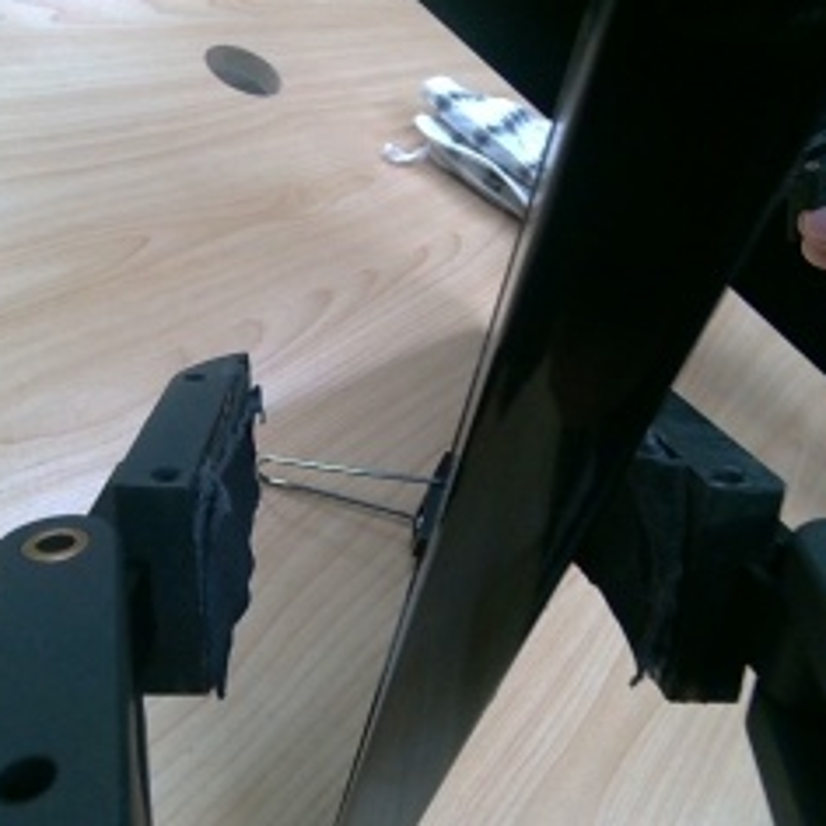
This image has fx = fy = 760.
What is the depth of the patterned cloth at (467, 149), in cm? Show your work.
Physical size ≈ 5.6 cm
Edges: (456, 178), (489, 100)
Apparent size = sqrt((489 - 456)^2 + (178 - 100)^2) = 85 px
Distance = focal length * physical size / apparent size = 760 * 5.6 / 85 = 50.1 cm
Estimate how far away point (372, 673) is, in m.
0.269
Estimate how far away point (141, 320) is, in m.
0.320
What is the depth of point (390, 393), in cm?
35.4
